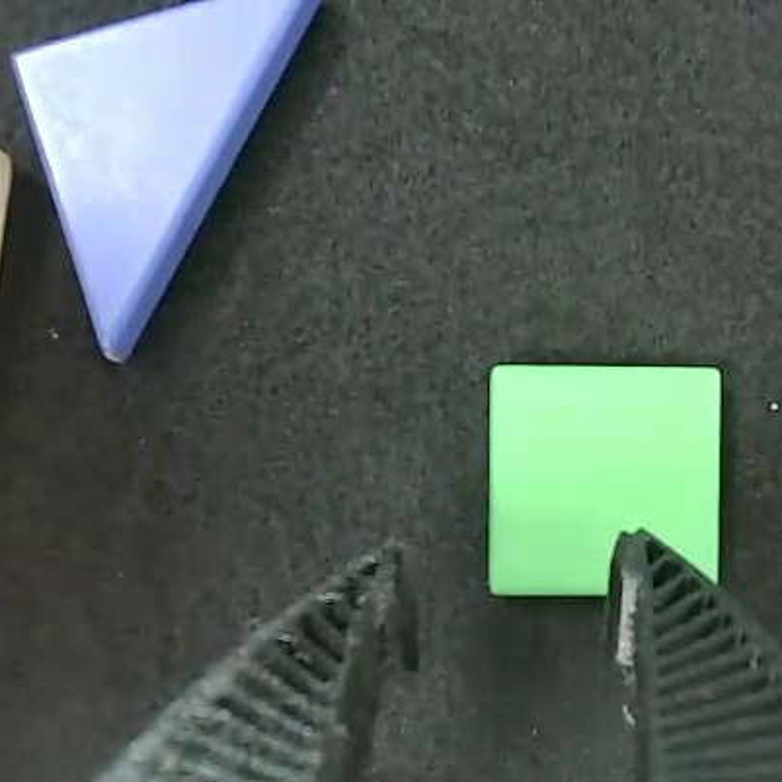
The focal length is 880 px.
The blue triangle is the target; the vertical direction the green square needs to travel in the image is up.
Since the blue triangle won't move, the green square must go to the left in the image to meet it.
